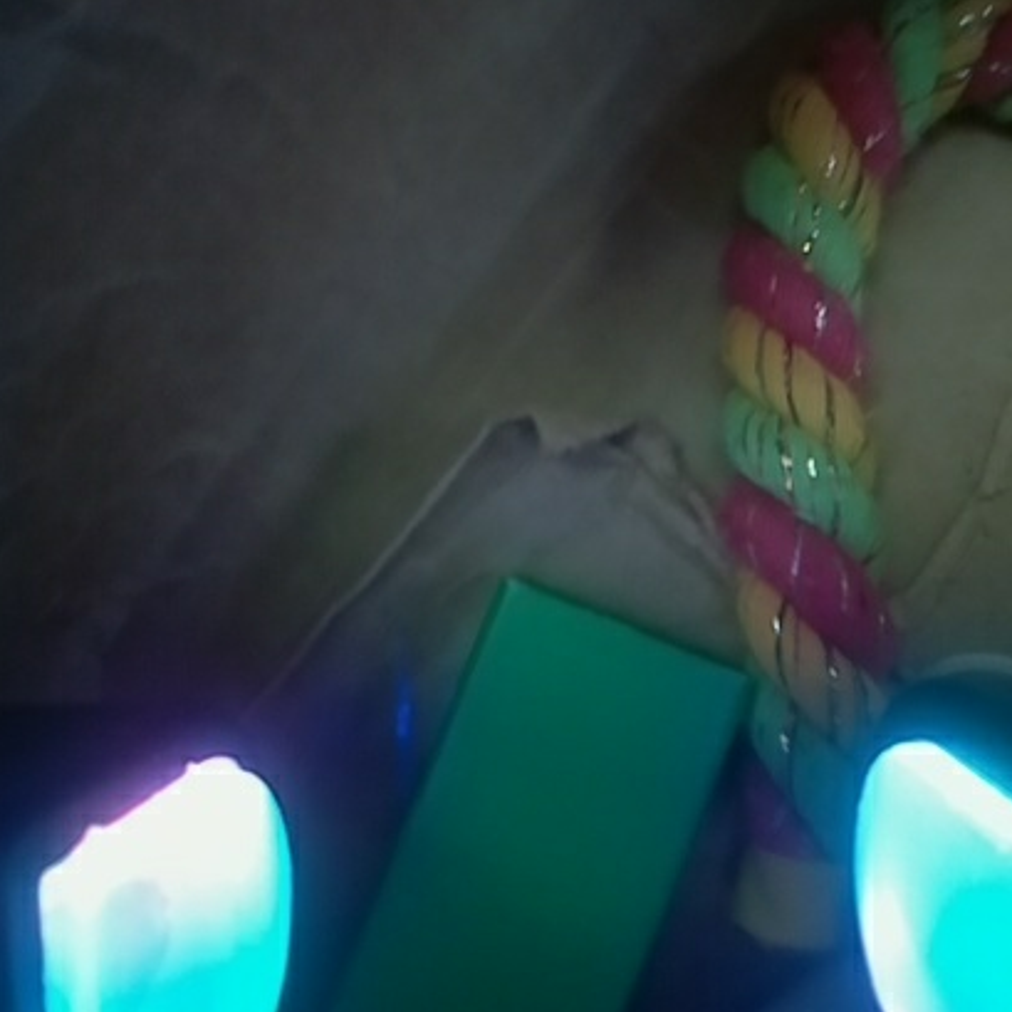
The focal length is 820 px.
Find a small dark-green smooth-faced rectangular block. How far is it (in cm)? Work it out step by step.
Location: (553, 827)
Edge pixels: (415, 810), (663, 910)
Size in pixels = √((663 − 415)² + (910 − 810)²) = 267 px
Real size ≈ 3.7 cm
Distance = focal length × real size / size in pixels = 820 × 3.7 / 267 = 11.4 cm
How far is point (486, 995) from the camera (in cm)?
10.9
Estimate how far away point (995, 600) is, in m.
0.132
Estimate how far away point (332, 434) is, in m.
0.127
